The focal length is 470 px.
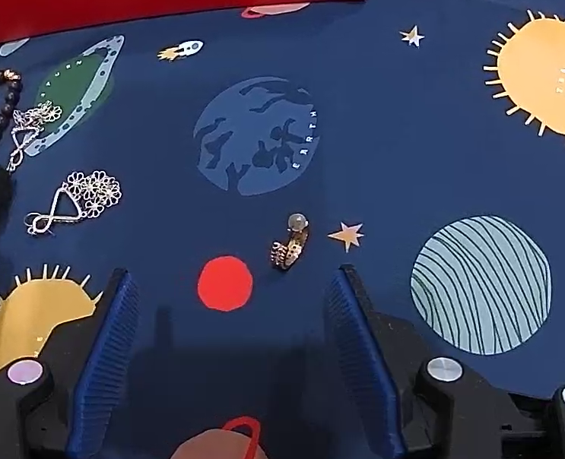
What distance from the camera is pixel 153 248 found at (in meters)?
0.17

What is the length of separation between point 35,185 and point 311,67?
135 millimetres

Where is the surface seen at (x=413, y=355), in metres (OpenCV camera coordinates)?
(0.026, 0.025, 0.089)

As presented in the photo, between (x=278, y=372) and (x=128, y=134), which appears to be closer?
(x=278, y=372)

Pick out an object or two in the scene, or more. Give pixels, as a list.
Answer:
- ring (290,247)

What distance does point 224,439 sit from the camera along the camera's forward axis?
141mm

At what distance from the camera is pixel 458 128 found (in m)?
0.17

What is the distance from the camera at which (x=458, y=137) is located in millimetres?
168

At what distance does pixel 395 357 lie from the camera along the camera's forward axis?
88 millimetres

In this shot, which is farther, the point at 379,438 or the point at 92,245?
the point at 92,245

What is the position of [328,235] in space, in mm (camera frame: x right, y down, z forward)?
(16, 2, 163)

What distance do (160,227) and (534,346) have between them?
0.461 ft

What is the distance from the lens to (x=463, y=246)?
15.3cm

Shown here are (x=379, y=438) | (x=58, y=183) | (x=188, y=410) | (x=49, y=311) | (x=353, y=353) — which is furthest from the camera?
(x=58, y=183)

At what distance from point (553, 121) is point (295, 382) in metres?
0.14

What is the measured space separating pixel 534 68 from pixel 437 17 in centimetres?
5.1

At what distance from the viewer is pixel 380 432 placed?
0.260 feet

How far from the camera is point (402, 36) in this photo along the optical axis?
0.19 meters
